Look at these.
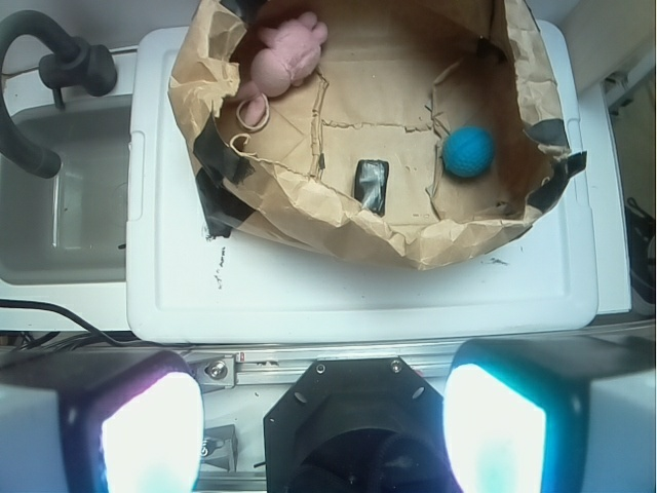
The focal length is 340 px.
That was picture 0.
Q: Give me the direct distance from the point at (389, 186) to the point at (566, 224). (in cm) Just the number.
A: 16.4
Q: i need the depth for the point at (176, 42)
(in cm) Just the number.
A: 31.2
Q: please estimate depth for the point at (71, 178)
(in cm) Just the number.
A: 31.2
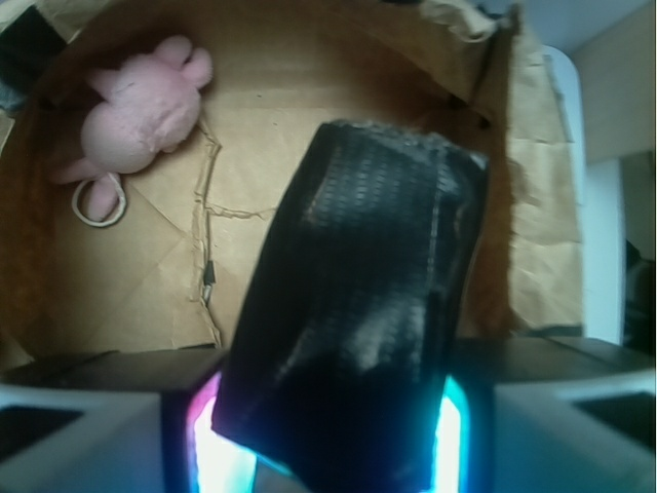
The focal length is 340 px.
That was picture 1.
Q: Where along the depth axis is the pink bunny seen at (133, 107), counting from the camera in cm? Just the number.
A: 15.8
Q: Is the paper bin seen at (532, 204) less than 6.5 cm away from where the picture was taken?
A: Nope.
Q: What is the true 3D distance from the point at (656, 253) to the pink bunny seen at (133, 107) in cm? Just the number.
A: 35.7
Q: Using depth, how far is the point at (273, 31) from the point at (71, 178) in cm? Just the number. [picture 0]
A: 23.2
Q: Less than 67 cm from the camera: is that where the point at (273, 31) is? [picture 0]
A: Yep.
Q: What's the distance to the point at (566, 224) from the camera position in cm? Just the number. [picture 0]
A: 29.0
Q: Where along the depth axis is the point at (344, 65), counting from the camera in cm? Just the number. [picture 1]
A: 19.7
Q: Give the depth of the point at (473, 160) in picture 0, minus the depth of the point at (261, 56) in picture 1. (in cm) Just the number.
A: 7.1
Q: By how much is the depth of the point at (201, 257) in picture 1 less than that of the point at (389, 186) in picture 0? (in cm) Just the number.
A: 10.0
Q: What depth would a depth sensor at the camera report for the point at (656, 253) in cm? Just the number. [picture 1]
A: 22.5
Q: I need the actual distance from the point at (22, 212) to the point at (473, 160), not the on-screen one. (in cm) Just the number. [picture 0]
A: 41.5
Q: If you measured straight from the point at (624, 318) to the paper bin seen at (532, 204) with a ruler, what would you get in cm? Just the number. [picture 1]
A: 20.8
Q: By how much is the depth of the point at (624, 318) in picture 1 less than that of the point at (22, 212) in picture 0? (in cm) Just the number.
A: 8.5
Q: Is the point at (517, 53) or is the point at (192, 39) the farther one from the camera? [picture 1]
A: point at (192, 39)
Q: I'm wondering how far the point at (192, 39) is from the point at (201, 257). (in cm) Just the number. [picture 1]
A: 11.7
